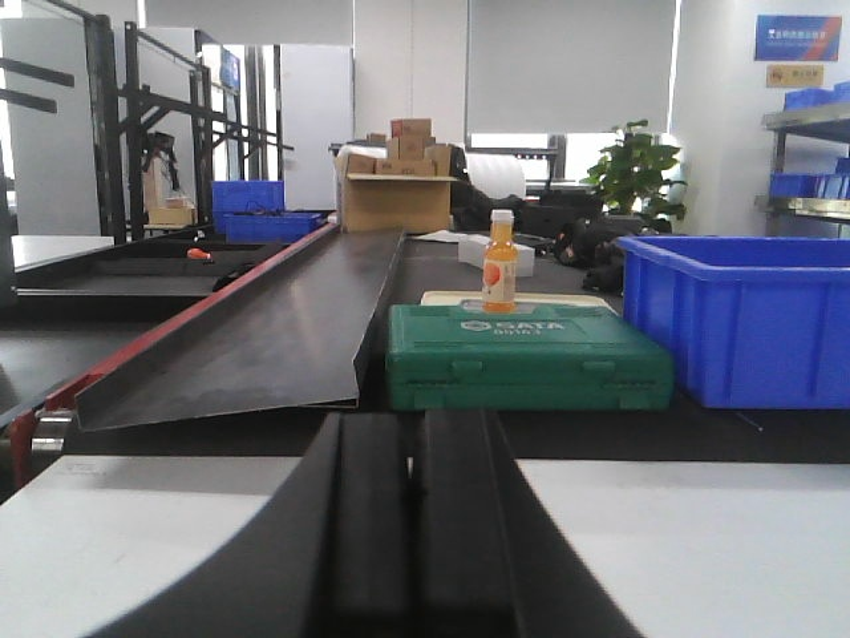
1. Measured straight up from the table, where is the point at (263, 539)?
Measured up from the table, the point at (263, 539) is at 29.6 centimetres.
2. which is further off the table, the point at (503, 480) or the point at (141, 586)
The one that's higher is the point at (503, 480).
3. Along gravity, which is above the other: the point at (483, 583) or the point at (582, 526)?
The one that's higher is the point at (483, 583).
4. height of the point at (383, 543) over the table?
Relative to the table, the height of the point at (383, 543) is 29.6 centimetres.
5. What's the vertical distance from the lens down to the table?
The camera is 34.5 centimetres above the table.
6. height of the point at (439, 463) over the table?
Relative to the table, the height of the point at (439, 463) is 29.9 centimetres.
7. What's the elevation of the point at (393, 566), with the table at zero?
Relative to the table, the height of the point at (393, 566) is 29.5 centimetres.
